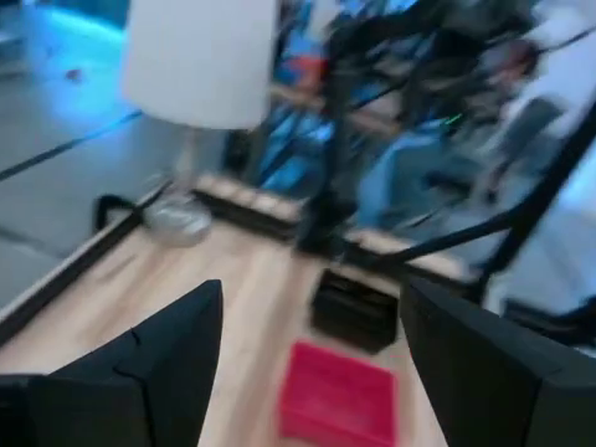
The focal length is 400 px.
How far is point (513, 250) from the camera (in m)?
0.792
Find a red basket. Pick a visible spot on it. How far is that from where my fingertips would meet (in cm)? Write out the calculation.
Where the fingertips would meet: pixel (311, 297), depth ≈ 11.0 cm
Red basket: pixel (338, 390), depth ≈ 59.7 cm
Forward = object depth − fingertip depth = 59.7 − 11.0 = 48.7 cm
Right of the fingertips ≈ 8.5 cm
Down from the fingertips ≈ 22.4 cm
Straight-line distance = √(forward² + right² + down²) = √(48.7² + 8.5² + 22.4²) = 54.3 cm
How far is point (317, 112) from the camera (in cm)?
218.9
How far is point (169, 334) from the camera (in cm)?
7.2
